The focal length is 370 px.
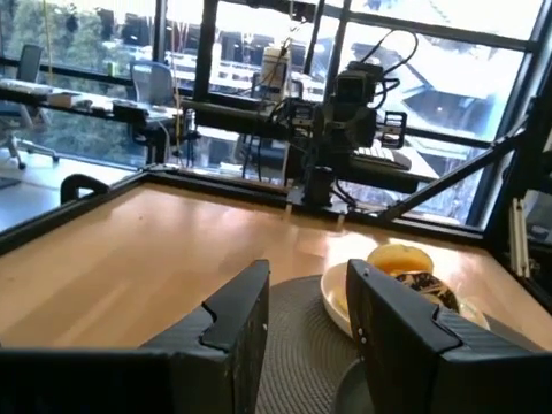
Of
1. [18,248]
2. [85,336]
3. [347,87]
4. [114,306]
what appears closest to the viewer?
[85,336]

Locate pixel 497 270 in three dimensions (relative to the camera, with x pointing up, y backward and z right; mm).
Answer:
(-116, -668, 402)

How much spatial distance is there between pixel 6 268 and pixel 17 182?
3.733 meters

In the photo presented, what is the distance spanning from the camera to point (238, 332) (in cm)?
6.3

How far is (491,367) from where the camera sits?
0.052 m

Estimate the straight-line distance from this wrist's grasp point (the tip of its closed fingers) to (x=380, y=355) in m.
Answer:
0.029

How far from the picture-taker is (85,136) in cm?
388.7

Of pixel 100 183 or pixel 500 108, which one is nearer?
pixel 100 183

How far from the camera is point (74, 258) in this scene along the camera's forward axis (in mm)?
467

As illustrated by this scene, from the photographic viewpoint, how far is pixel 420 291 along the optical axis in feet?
1.261

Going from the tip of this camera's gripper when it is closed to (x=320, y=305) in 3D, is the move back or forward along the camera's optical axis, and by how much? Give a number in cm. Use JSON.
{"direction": "forward", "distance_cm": 32.4}

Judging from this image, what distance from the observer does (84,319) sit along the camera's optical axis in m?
0.361

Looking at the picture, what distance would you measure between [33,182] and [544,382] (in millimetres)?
4220

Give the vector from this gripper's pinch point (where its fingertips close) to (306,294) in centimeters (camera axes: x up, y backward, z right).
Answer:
(-8.7, -34.3, 2.7)

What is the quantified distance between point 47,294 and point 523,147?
80.4cm

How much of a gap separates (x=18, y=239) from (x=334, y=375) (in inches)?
16.55

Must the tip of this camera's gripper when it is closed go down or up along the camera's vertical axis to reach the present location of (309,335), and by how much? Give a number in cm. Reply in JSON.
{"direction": "down", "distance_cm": 11.1}

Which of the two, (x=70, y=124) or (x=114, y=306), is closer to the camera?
(x=114, y=306)

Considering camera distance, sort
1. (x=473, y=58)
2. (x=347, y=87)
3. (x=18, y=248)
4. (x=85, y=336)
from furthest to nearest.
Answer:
(x=473, y=58) > (x=347, y=87) > (x=18, y=248) > (x=85, y=336)

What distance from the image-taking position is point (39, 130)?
404.1cm

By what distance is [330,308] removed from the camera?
0.407 meters

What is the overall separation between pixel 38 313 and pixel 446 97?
3.737 meters

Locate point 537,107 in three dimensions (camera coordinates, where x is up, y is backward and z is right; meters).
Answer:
(0.184, -0.681, 0.483)

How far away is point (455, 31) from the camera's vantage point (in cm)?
337.0

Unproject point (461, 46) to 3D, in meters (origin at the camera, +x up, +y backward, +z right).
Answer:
(1.432, -3.307, 1.659)

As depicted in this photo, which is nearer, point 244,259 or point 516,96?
point 244,259

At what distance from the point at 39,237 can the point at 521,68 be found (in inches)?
157.00
